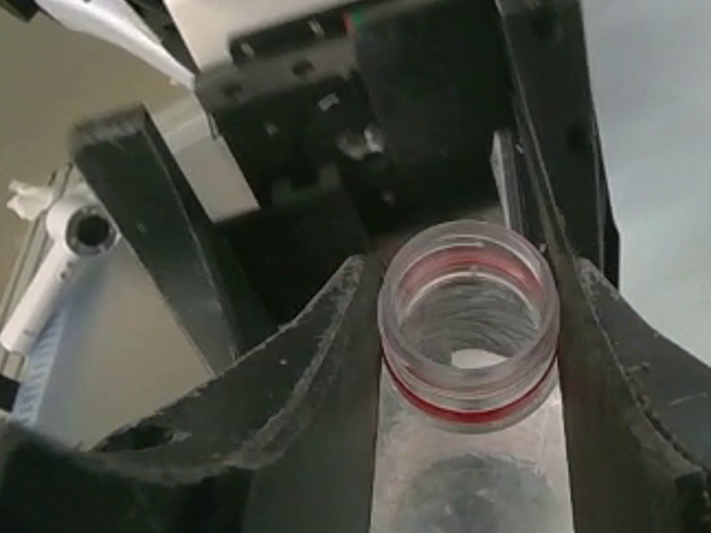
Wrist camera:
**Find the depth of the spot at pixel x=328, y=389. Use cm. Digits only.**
9.5

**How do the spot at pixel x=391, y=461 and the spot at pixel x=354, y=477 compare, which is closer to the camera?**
spot at pixel x=354, y=477

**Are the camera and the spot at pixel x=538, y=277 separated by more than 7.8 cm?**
yes

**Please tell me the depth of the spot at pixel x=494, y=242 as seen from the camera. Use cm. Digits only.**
14.5

